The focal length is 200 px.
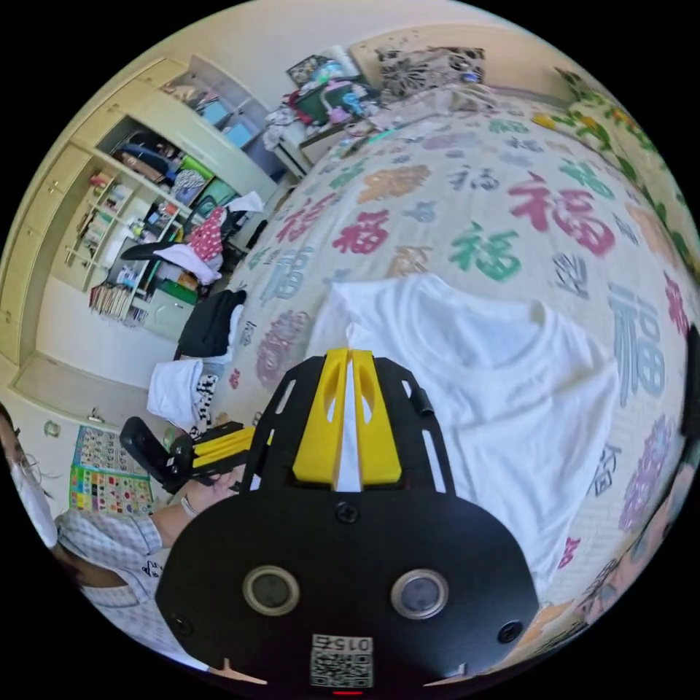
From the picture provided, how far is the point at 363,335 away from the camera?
26.3 centimetres

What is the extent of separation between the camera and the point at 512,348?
16.9cm

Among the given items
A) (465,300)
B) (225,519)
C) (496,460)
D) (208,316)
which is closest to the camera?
(225,519)

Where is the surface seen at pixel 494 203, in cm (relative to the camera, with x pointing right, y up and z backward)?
(22.0, 23.6, -21.9)

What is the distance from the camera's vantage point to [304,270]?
1.264 feet

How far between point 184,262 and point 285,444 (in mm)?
1080

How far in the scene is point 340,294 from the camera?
0.301 metres

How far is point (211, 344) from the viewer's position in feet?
1.307

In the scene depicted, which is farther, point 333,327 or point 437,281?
point 333,327

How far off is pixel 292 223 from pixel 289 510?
65.9 cm

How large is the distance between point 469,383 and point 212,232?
1069mm

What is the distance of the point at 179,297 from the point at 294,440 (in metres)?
2.249

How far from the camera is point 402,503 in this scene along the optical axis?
0.152 feet

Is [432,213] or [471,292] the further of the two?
[432,213]

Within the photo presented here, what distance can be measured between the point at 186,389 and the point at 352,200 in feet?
1.890

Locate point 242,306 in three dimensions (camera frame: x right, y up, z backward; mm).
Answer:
(-281, 127, -475)

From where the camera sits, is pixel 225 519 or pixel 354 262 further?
pixel 354 262

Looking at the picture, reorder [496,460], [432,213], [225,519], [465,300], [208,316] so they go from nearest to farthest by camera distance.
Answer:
1. [225,519]
2. [496,460]
3. [465,300]
4. [432,213]
5. [208,316]

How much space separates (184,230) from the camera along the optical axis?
2.973 feet

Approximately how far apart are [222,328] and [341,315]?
1.031 feet

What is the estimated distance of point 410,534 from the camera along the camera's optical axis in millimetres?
39

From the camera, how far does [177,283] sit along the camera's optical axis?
4.975ft

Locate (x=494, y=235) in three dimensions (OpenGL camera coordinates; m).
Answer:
(0.193, 0.162, -0.209)
